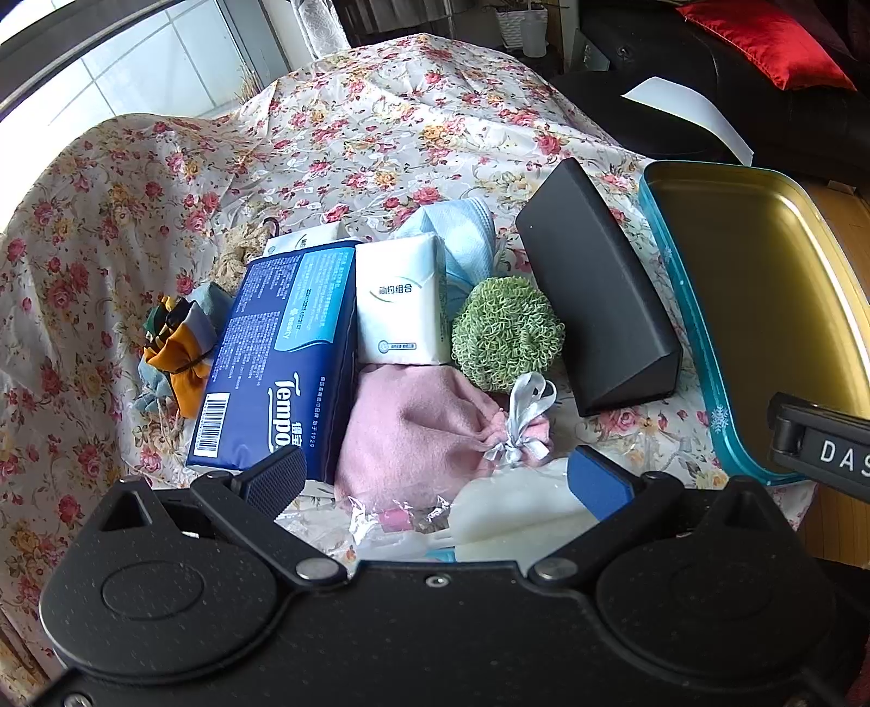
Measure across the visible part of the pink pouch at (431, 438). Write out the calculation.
True span ≈ 9.9 cm
Endpoints: (344, 438), (549, 440)
Span in pixels = √((549 − 344)² + (440 − 438)²) = 205 px
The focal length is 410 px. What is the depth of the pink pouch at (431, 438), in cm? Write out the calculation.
Distance = focal length × true span ÷ span in pixels = 410 × 9.9 ÷ 205 = 19.8 cm
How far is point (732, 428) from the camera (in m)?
0.182
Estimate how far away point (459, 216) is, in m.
0.253
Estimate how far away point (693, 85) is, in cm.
60.1
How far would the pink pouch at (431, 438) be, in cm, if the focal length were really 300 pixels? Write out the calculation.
Distance = focal length × true span ÷ span in pixels = 300 × 9.9 ÷ 205 = 14.5 cm
